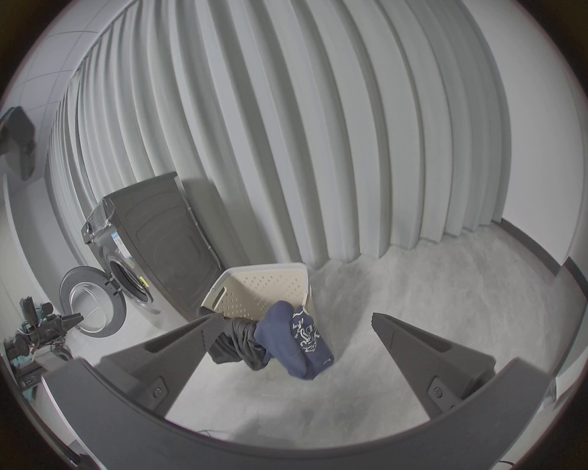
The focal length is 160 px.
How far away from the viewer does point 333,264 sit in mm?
1050

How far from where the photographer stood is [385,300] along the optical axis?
0.706 metres

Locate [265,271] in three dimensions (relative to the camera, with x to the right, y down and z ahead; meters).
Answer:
(-0.121, 0.152, 0.633)

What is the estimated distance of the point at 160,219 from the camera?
56.8cm

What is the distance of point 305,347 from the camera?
0.384 metres

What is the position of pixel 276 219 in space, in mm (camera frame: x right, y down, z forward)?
(-102, -85, 888)

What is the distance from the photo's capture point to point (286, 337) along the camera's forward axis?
0.357 m

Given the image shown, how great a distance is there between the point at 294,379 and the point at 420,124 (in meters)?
1.308

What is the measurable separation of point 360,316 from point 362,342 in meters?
0.130

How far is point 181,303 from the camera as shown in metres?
0.591

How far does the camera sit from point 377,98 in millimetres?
570

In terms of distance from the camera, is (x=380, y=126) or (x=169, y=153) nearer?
(x=380, y=126)

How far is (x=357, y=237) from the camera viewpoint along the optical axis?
0.959m

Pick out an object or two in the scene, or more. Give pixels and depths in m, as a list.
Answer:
- basket [263, 290]: 0.696 m

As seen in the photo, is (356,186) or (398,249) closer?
(356,186)

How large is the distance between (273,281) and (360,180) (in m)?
0.670

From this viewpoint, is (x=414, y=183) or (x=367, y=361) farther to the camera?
(x=414, y=183)

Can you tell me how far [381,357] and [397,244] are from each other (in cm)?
73.4
